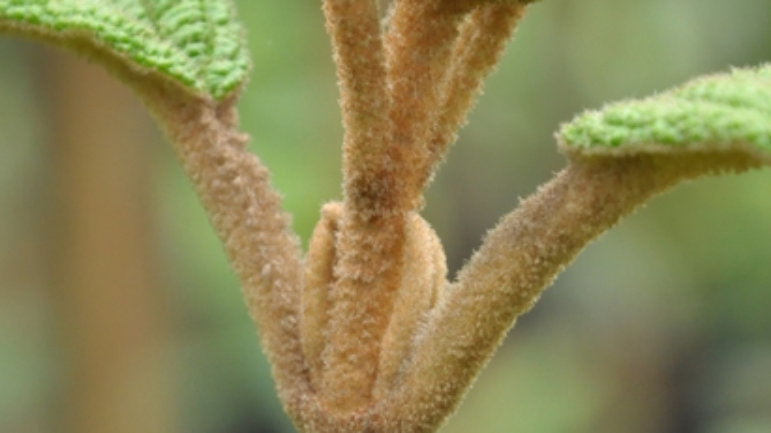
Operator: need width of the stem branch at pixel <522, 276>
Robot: 0.4 centimeters
